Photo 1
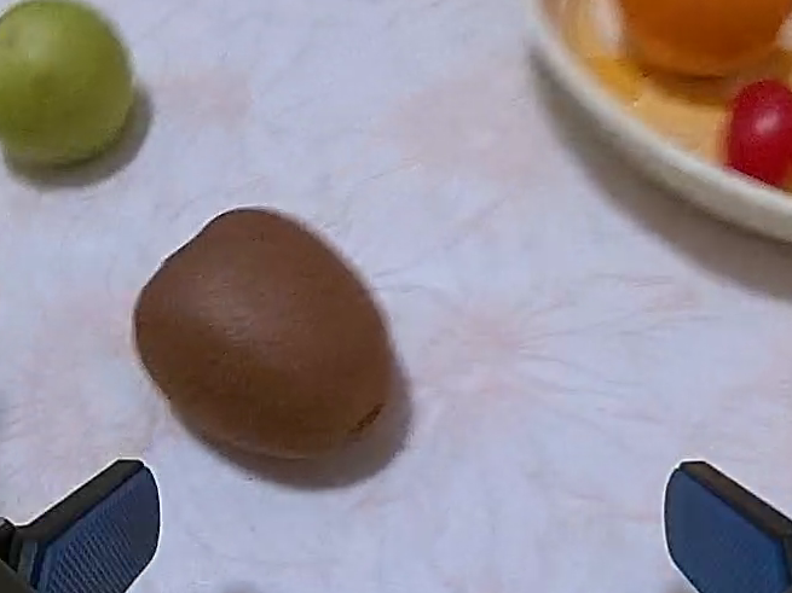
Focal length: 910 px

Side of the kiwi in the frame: left.
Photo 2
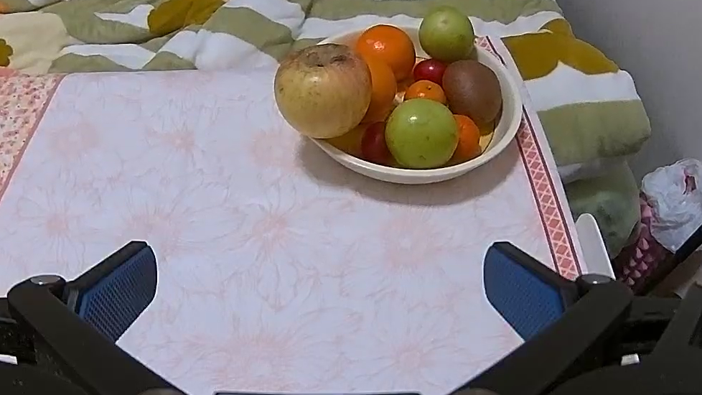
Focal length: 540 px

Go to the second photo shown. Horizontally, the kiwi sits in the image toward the right.
